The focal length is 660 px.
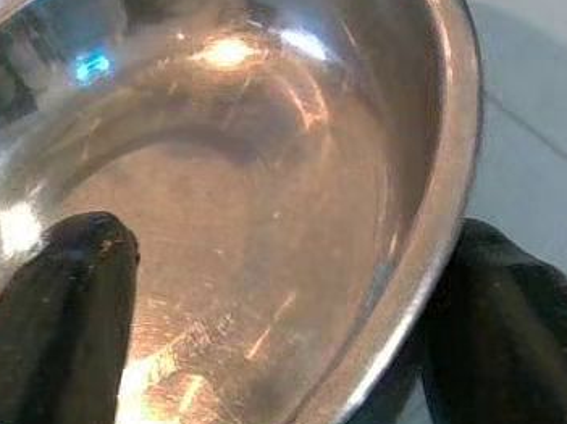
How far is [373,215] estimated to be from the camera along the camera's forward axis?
120 mm

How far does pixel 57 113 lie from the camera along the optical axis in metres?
0.196

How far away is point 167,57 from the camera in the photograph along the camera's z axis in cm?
18.4

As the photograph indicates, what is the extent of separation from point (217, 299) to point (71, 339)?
0.207 ft

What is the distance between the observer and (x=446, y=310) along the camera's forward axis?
0.291ft

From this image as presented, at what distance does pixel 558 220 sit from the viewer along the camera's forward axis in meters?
0.106

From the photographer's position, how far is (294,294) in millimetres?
123

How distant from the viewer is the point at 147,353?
129mm

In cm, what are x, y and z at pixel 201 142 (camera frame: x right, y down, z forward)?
(-2.1, -1.7, 16.5)

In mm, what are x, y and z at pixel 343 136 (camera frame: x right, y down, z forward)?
(12, -16, 137)

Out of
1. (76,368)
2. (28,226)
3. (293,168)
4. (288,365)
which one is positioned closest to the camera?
(76,368)

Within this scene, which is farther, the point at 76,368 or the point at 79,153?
the point at 79,153

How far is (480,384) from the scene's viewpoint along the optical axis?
0.079m

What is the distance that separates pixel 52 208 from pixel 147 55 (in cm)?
5.2

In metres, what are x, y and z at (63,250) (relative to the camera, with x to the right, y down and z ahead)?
(-0.028, 0.005, 0.083)

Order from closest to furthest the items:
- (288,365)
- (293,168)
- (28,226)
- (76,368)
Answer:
(76,368) < (288,365) < (293,168) < (28,226)

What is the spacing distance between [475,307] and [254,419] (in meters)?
0.048

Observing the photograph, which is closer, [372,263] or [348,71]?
[372,263]

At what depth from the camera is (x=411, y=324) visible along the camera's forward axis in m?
0.075

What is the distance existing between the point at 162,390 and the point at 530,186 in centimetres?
7.6

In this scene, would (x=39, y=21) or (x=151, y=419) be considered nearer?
(x=151, y=419)
